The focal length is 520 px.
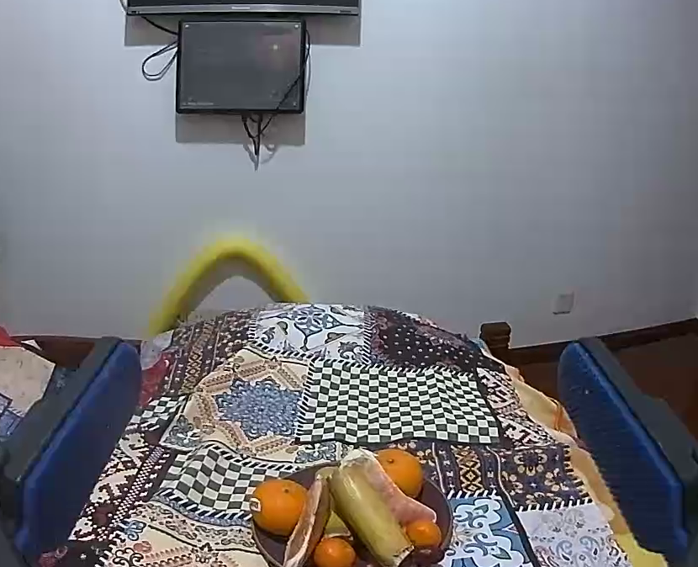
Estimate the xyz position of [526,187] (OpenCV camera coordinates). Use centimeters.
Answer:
(63.4, -33.1, 175.0)

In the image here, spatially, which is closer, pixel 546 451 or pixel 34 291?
pixel 546 451

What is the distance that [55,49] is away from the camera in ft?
4.432

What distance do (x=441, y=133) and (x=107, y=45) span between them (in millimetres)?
1141

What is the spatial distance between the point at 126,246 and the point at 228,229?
353mm

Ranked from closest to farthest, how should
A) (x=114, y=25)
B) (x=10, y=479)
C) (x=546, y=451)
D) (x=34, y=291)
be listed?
(x=10, y=479)
(x=546, y=451)
(x=114, y=25)
(x=34, y=291)

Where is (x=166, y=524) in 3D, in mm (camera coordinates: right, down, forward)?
(-172, 238, 438)

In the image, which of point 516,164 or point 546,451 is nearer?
point 546,451

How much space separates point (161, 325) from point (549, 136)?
1518 millimetres

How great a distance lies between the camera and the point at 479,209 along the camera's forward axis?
1.750 meters

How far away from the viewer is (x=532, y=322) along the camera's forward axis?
195.5cm

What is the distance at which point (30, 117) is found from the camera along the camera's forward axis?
140.7cm

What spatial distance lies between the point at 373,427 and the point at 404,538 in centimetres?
25.6

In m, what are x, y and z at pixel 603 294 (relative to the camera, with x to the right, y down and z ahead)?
(1.054, 0.075, 1.976)

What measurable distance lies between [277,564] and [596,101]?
72.82 inches

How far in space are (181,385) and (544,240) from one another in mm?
1484

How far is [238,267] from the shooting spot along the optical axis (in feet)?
5.477

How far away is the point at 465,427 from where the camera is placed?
0.663 m

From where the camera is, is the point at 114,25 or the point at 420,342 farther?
the point at 114,25

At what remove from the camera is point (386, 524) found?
422 millimetres

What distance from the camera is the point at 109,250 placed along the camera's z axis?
1596 mm

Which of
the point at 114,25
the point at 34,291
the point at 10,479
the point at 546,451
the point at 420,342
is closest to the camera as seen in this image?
the point at 10,479

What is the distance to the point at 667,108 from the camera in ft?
5.709
